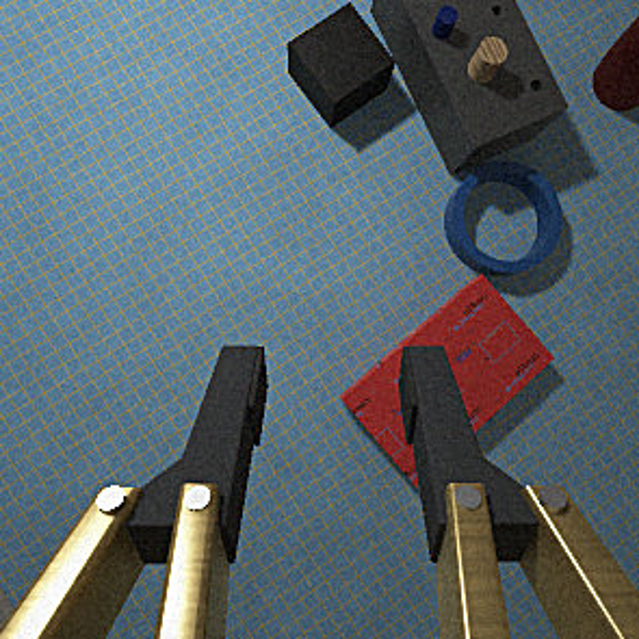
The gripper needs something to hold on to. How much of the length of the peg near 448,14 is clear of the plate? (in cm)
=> 1.8
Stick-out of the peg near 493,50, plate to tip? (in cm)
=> 2.5
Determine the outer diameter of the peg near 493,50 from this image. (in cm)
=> 2.1
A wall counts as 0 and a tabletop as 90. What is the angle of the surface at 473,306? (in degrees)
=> 90
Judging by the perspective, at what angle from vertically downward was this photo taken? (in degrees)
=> 4
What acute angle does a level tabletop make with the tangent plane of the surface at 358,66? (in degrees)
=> 0
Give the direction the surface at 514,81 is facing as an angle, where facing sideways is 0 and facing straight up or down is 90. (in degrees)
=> 90
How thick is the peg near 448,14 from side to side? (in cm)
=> 1.5
